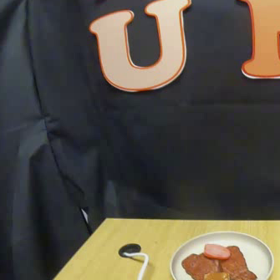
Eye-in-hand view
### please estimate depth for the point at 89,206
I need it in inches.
Roughly 37.7in.

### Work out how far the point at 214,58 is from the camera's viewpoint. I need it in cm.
Somewhere near 65.8cm.

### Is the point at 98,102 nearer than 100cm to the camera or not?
Yes.

